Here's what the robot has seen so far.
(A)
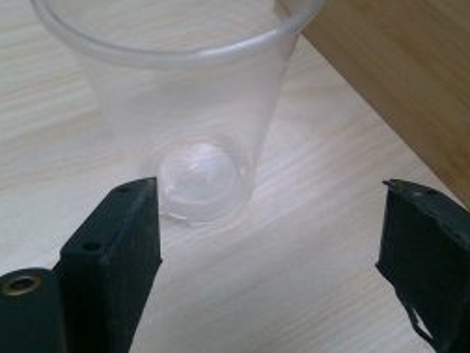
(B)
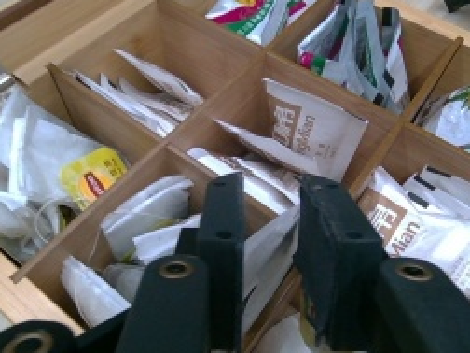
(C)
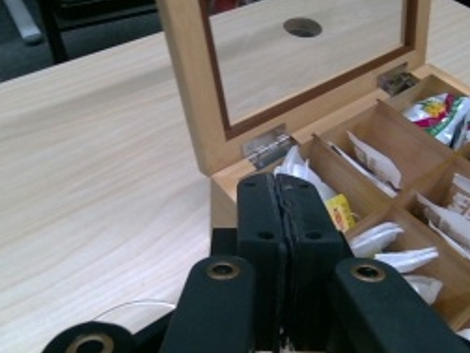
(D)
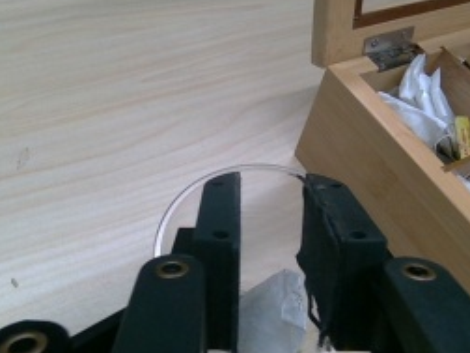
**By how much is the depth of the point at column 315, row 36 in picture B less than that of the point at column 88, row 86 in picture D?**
3.7 inches.

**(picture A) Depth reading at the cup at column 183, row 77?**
~3.3 inches.

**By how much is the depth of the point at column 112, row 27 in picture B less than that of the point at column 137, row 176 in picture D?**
2.0 inches.

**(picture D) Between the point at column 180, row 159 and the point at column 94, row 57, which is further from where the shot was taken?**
The point at column 94, row 57.

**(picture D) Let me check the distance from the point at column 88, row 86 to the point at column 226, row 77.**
~4.0 inches.

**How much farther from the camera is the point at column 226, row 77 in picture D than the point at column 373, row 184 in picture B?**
5.9 inches.

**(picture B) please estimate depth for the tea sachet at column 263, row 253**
~4.0 inches.

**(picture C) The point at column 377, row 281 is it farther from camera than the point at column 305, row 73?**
No.

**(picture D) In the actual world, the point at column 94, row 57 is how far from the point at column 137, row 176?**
~4.7 inches.

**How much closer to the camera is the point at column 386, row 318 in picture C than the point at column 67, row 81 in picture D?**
9.1 inches.

